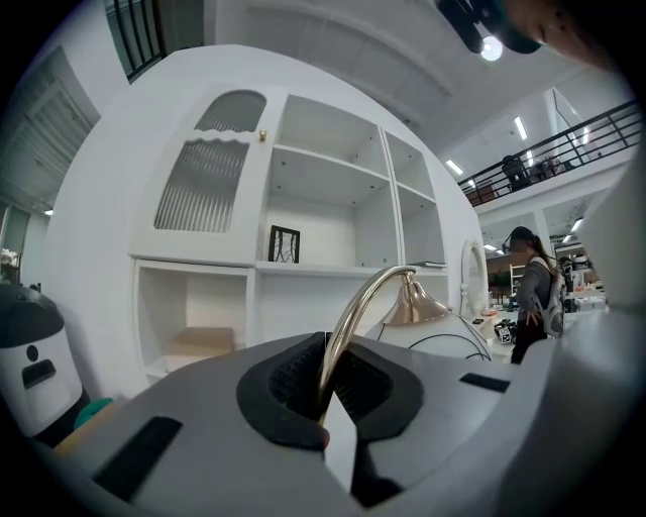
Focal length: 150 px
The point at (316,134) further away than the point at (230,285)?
Yep.
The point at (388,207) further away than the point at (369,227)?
Nope.
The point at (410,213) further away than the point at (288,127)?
Yep.
